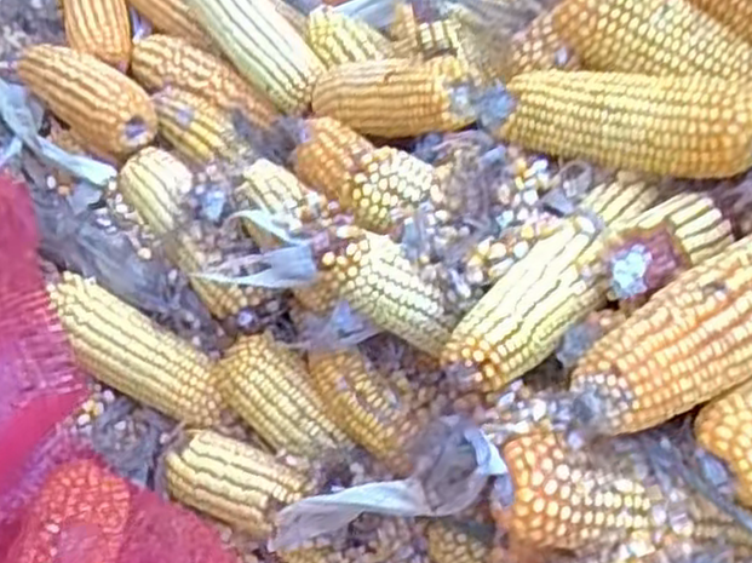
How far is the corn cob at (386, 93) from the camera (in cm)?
57.3
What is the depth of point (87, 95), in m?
0.669
